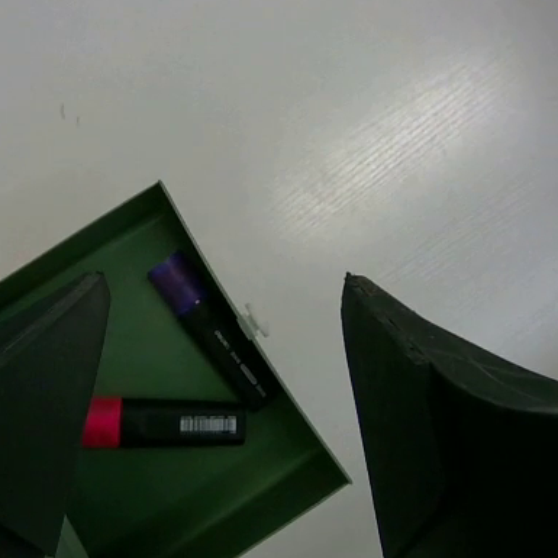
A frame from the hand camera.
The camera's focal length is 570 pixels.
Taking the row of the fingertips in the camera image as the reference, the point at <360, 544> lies below it.
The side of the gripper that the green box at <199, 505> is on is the left.
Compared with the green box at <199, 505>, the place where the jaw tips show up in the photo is higher.
